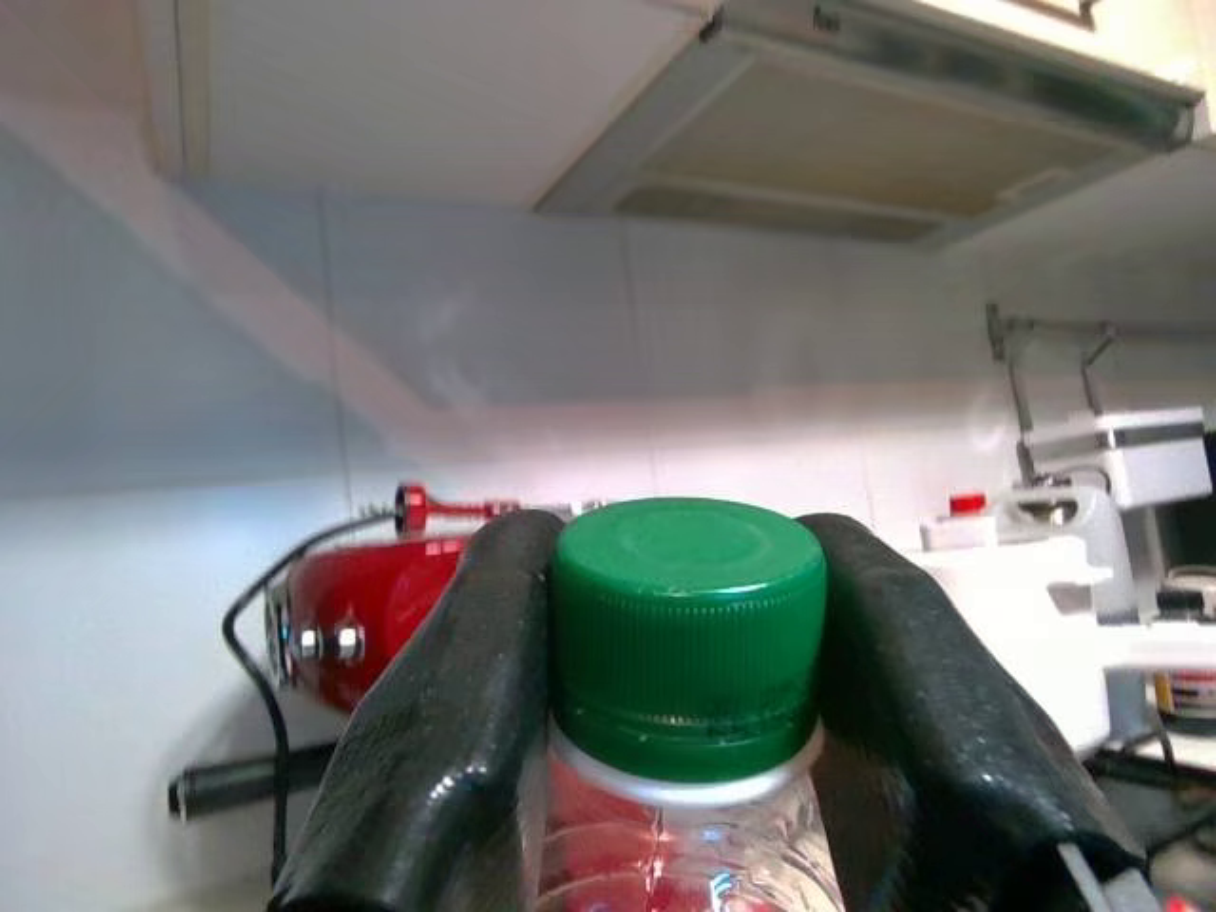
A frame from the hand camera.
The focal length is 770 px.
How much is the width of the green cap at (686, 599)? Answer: 1.0 inches
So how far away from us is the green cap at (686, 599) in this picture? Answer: 2.6 inches
